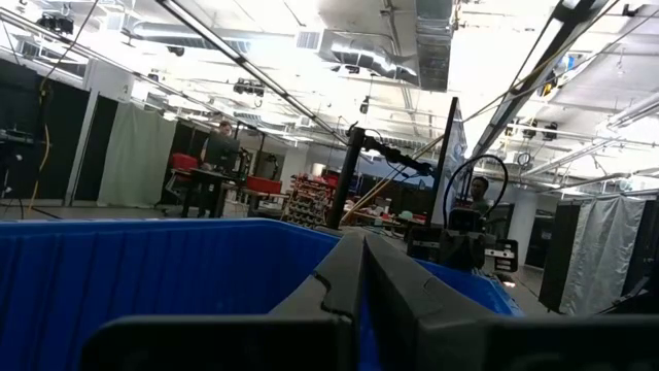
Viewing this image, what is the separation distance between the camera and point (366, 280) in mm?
93

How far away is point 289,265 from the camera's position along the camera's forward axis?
2.163 feet

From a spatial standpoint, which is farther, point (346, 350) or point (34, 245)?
point (34, 245)

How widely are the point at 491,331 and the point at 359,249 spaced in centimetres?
5.4

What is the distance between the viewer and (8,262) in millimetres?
261

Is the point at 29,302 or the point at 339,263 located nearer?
the point at 339,263

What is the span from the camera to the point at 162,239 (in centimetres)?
40.0

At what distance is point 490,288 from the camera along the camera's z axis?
0.477m

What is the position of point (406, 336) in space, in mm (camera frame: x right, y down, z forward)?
(15, 29, 65)

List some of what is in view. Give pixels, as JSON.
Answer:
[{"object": "person", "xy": [222, 139]}]

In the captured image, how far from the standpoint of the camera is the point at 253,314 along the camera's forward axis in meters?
0.617

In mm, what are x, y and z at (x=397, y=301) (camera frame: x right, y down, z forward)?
(14, 23, 69)

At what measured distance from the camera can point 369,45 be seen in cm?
379.8

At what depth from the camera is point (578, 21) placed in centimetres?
190.0

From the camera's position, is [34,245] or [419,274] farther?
[34,245]

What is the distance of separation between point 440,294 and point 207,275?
1.579 ft

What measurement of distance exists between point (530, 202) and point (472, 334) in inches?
233.78
